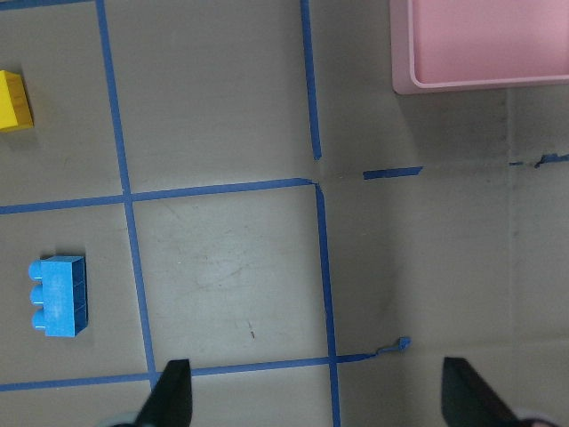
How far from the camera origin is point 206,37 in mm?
490

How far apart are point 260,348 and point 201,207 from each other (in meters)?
0.200

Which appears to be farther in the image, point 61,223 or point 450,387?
point 61,223

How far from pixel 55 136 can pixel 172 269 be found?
0.714ft

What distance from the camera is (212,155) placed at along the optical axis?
1.670 feet

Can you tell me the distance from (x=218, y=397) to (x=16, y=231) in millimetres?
338

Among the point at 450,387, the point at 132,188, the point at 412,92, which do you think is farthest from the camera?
the point at 132,188

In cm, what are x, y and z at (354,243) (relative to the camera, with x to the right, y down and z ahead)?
(8.6, 3.6, 52.5)

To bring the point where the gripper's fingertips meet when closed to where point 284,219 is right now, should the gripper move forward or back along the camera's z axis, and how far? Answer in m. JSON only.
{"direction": "forward", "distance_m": 0.360}

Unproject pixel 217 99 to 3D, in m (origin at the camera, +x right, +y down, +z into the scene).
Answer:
(-0.084, -0.141, 0.500)

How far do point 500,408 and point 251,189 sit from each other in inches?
16.75

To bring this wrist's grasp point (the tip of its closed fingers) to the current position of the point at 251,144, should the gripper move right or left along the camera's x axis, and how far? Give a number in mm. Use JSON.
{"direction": "left", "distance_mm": 56}

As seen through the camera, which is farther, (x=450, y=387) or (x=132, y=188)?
(x=132, y=188)

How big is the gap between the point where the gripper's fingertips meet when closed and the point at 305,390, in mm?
431

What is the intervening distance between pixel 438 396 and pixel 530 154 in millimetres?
337

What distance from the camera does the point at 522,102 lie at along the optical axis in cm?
50.2

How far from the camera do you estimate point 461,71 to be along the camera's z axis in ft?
1.616

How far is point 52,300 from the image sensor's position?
0.501 metres

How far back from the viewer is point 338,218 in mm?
521

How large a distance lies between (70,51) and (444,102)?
45.3 centimetres

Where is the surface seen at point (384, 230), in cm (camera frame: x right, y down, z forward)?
(12.4, 2.0, 52.3)

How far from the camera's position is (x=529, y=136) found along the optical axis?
19.96 inches

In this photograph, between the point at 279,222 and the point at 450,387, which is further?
the point at 279,222

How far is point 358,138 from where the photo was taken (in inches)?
19.95

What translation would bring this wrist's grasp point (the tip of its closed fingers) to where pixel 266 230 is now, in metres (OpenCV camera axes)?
(-0.039, -0.038, 0.362)

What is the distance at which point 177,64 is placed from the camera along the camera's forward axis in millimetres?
494

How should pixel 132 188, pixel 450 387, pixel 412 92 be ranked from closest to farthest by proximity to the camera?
pixel 450 387 → pixel 412 92 → pixel 132 188
